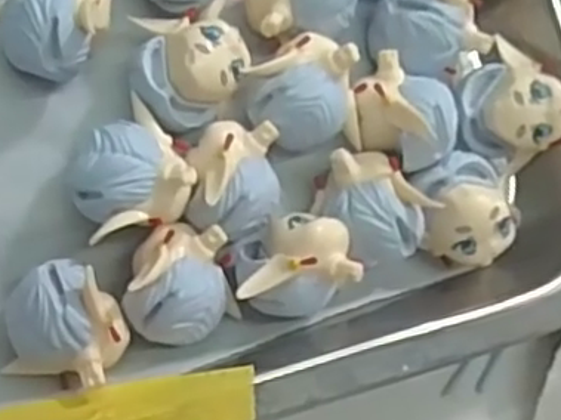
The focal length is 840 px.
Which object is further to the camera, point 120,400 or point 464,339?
point 464,339

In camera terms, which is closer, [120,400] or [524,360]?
[120,400]

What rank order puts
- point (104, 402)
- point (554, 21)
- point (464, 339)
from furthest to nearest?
1. point (554, 21)
2. point (464, 339)
3. point (104, 402)

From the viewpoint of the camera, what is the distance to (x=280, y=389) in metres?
0.197

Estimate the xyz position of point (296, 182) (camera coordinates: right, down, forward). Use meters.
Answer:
(0.004, -0.007, 0.222)

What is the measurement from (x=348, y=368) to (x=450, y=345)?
0.027 m

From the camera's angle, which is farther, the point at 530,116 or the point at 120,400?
the point at 530,116

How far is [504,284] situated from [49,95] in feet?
0.423

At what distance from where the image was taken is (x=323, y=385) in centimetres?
20.0

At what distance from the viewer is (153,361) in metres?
0.198

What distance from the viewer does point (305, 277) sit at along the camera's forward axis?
19.8cm

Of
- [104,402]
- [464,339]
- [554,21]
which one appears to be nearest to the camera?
[104,402]

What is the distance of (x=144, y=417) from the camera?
0.187 metres

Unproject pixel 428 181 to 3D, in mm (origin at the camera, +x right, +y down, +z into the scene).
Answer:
(36, -7, 220)

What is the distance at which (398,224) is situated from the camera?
0.209 meters

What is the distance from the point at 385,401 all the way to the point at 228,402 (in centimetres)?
5.3

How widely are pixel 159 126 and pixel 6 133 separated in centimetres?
3.9

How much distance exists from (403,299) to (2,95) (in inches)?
4.53

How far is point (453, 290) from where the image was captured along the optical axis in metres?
0.233

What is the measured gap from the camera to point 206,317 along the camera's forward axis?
19.4 centimetres

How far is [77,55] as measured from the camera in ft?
0.624

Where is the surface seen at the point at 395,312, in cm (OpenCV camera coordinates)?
(2.9, 2.6, 22.7)

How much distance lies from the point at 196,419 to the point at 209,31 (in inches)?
3.50
